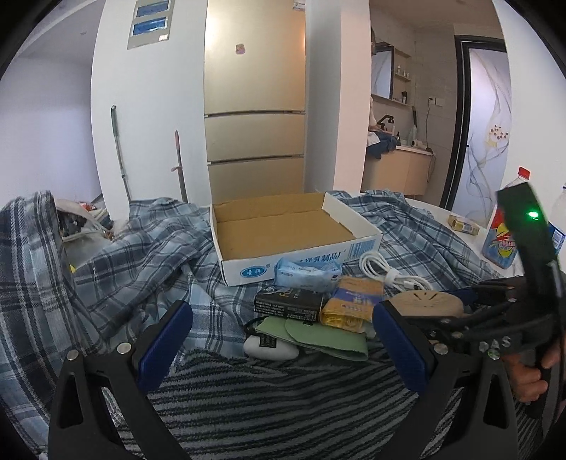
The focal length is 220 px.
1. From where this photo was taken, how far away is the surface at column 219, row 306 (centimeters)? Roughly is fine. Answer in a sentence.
From where the picture was taken, the surface at column 219, row 306 is about 22 centimeters away.
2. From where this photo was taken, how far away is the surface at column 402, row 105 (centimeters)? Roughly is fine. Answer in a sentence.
From where the picture was taken, the surface at column 402, row 105 is about 163 centimeters away.
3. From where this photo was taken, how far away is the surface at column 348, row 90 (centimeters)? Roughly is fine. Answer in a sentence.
From where the picture was taken, the surface at column 348, row 90 is about 107 centimeters away.
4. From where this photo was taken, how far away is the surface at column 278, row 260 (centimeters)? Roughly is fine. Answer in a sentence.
From where the picture was taken, the surface at column 278, row 260 is about 25 centimeters away.
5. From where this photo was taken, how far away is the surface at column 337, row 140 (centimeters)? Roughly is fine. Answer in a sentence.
From where the picture was taken, the surface at column 337, row 140 is about 124 centimeters away.
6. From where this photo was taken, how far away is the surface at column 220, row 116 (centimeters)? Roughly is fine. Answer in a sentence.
From where the picture was taken, the surface at column 220, row 116 is about 92 centimeters away.
